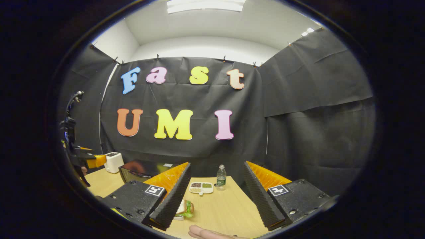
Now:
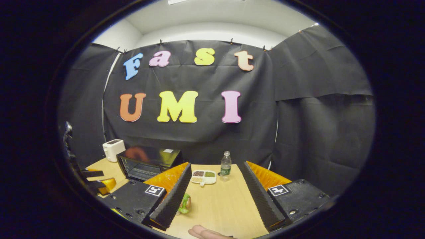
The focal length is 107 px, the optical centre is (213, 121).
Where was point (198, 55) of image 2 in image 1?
[192, 74]
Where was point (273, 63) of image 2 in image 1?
[262, 80]
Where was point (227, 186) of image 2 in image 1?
[224, 194]
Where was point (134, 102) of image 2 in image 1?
[131, 117]
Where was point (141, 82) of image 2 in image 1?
[138, 98]
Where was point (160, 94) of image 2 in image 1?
[157, 112]
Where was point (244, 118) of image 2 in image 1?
[236, 134]
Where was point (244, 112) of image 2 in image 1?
[236, 129]
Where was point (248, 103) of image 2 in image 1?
[240, 120]
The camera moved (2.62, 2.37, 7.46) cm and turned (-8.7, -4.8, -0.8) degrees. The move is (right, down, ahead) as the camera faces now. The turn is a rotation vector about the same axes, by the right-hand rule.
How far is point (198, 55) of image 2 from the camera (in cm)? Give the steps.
Match in image 1: (192, 74)
Lens distortion: too large to triangulate
Depth by eye ≈ 90.1 cm
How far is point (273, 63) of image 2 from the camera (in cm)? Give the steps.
Match in image 1: (262, 80)
Lens distortion: too large to triangulate
Depth by eye ≈ 89.4 cm
